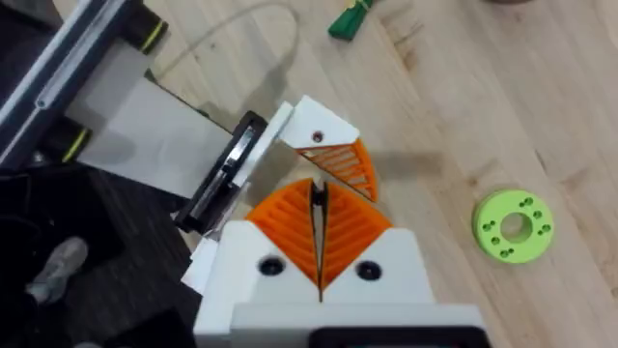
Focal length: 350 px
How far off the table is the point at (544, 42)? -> approximately 0.000 m
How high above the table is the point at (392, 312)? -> approximately 0.365 m
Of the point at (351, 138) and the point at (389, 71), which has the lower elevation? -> the point at (389, 71)
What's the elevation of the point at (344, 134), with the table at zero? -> approximately 0.178 m
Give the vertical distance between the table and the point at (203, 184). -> approximately 0.188 m
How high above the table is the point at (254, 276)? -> approximately 0.350 m
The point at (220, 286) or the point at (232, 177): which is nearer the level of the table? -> the point at (232, 177)
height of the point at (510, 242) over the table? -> approximately 0.019 m
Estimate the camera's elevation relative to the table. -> approximately 0.453 m
